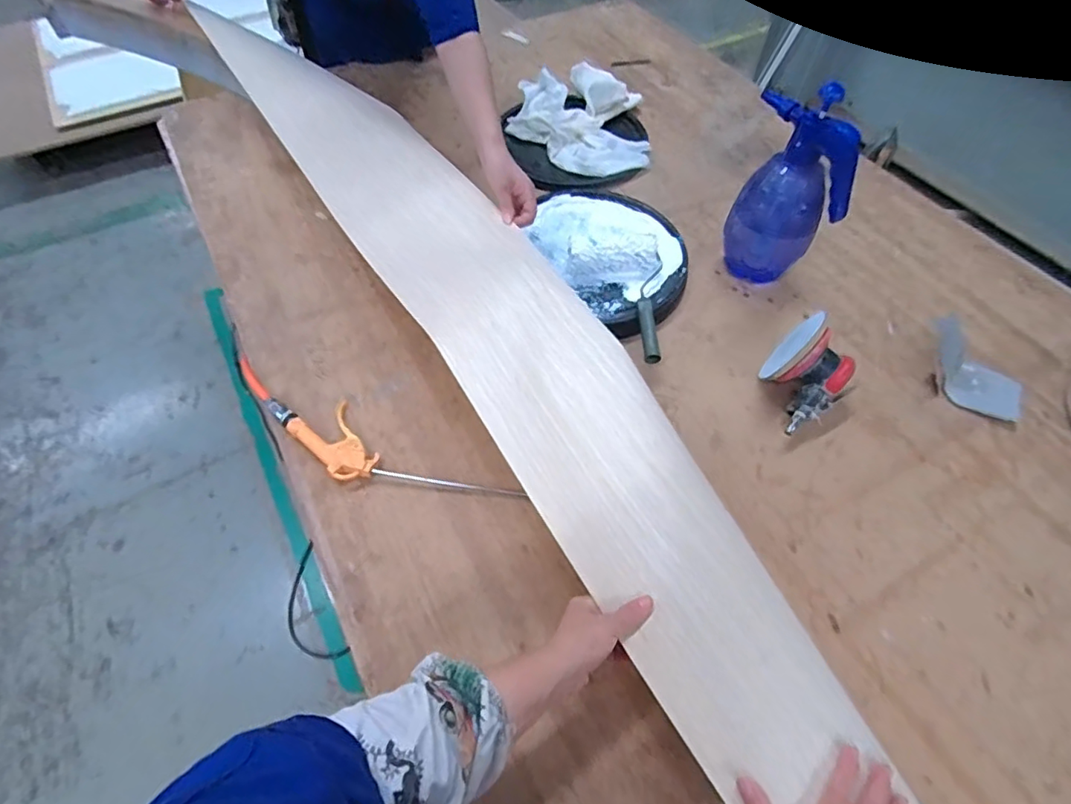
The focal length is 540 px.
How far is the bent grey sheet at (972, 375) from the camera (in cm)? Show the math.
Edges: (935, 329), (1020, 417)
Actual size ≈ 17.0 cm
Apparent size = √((1020 − 935)² + (417 − 329)²) = 122 px
Depth = focal length × actual size / apparent size = 540 × 17.0 / 122 = 75.2 cm
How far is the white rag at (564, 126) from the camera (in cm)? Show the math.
Edges: (518, 139), (646, 139)
Actual size ≈ 24.9 cm
Apparent size = 646 − 518 = 128 px
Depth = focal length × actual size / apparent size = 540 × 24.9 / 128 = 105.0 cm
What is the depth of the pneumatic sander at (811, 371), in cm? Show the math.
Edges: (758, 378), (830, 335)
Actual size ≈ 11.0 cm
Apparent size = √((830 − 758)² + (378 − 335)²) = 84 px
Depth = focal length × actual size / apparent size = 540 × 11.0 / 84 = 70.7 cm
